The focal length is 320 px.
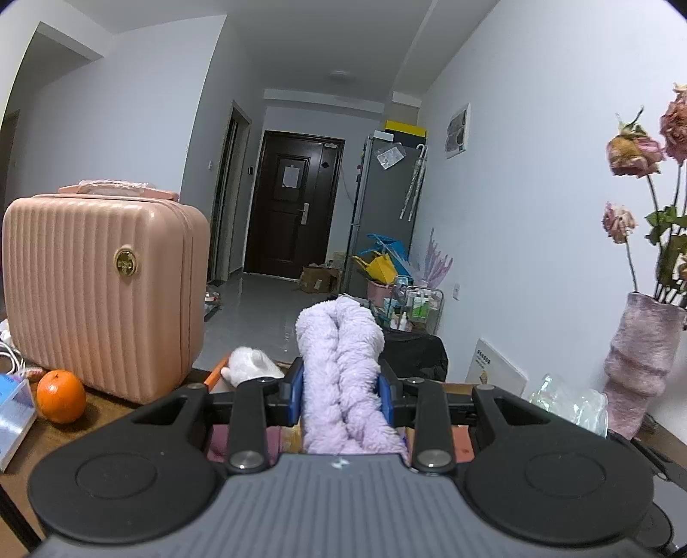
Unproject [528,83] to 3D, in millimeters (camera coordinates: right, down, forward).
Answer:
(837, -913, 1045)

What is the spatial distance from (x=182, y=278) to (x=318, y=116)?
459.5cm

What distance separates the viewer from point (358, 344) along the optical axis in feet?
0.453

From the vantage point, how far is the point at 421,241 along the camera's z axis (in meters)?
2.603

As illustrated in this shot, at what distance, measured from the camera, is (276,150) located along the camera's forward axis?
4.319 m

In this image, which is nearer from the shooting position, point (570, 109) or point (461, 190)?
point (570, 109)

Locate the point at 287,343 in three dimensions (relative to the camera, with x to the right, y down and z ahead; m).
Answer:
(-0.438, 0.452, 2.536)

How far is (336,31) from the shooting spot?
2.236 meters

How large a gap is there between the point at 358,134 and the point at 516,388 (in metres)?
4.193

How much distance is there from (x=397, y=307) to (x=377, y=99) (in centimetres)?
314.0

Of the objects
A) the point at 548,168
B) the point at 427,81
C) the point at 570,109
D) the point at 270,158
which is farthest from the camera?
the point at 270,158

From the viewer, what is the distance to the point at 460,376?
1499 mm

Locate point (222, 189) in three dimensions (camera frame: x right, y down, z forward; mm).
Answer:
(-1367, -1112, 3379)

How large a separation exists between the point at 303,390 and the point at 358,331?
39 millimetres

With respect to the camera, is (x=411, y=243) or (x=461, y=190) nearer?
(x=461, y=190)

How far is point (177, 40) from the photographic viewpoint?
1.939 m

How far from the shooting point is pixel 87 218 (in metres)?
0.251

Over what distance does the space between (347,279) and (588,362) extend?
2.446m

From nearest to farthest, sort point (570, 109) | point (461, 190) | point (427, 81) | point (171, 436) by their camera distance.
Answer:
point (171, 436) < point (570, 109) < point (461, 190) < point (427, 81)

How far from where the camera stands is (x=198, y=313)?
0.389 m

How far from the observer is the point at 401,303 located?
2.005 metres

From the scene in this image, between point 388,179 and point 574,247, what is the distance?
215.1 cm

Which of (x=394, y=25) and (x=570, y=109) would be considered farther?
(x=394, y=25)
